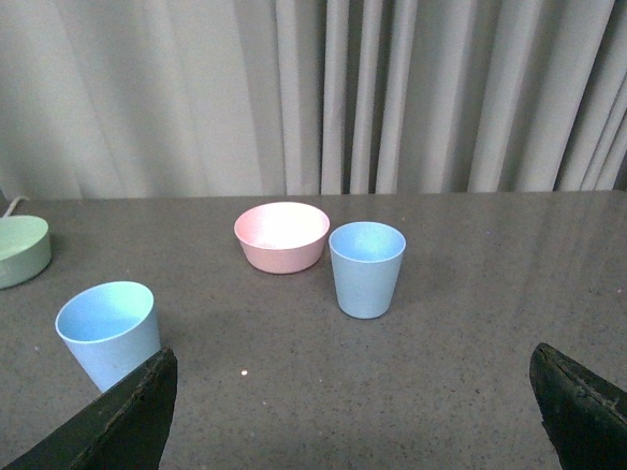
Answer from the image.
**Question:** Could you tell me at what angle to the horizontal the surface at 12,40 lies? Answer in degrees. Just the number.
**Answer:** 87

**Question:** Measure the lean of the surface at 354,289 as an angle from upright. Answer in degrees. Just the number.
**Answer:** 9

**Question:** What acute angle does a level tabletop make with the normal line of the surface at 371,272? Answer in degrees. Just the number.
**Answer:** 11

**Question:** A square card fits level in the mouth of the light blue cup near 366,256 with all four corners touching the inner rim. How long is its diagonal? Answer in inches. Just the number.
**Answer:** 3

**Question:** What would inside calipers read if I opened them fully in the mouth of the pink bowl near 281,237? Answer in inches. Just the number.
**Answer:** 5

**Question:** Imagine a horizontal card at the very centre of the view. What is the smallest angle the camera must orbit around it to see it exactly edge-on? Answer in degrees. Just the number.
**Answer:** 29

